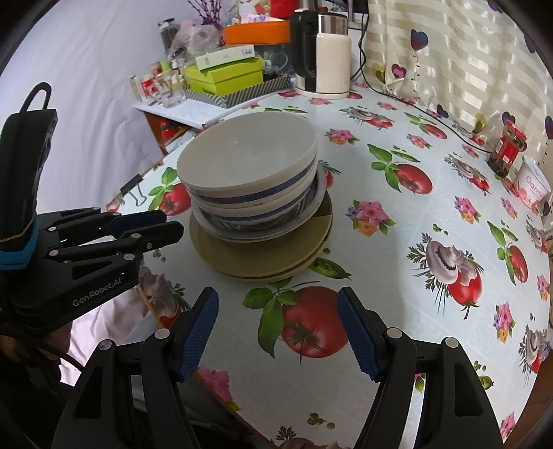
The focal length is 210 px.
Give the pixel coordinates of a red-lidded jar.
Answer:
(508,148)

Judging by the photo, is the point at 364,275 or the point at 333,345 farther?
the point at 364,275

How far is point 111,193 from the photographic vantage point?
88.4cm

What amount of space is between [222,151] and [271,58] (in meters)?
0.58

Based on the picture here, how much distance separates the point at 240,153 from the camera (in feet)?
0.57

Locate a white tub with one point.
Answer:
(534, 183)

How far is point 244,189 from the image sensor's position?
4.67 inches

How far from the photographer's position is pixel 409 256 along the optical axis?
199 millimetres

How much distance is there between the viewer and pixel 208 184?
0.471ft

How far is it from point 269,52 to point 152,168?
1.698 feet

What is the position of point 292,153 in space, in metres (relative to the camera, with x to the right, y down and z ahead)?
(0.012, -0.060, 0.148)

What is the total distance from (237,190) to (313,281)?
120 mm

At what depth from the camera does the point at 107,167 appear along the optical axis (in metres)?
0.79

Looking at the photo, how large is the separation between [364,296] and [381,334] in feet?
0.39

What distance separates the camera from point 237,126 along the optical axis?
0.580ft

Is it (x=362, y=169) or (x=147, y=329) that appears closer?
(x=147, y=329)

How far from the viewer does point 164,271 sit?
0.22 meters

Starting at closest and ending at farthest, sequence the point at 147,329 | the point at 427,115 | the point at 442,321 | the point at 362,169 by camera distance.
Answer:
the point at 442,321
the point at 147,329
the point at 362,169
the point at 427,115

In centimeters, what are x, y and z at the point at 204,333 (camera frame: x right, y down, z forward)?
(-3.4, 4.8, 9.1)
